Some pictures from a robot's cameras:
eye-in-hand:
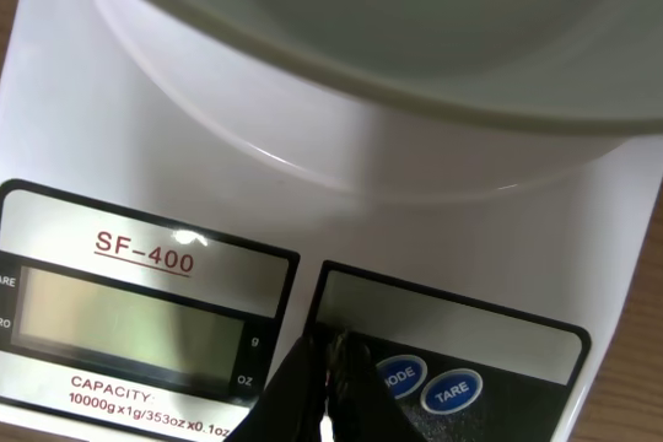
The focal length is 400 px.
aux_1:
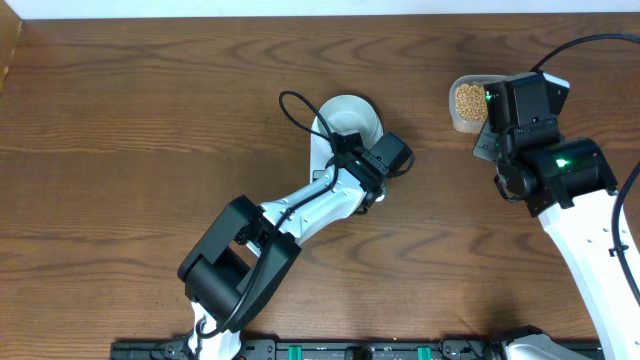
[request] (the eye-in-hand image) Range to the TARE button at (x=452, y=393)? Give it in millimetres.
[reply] 97 millimetres
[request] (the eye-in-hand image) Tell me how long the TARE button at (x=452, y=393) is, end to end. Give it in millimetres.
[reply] 16 millimetres
